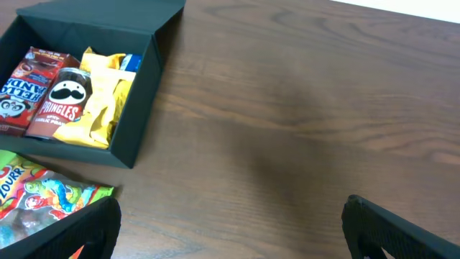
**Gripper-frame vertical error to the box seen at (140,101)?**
Down by 3.1 centimeters

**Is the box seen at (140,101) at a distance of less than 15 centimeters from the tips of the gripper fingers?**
Nope

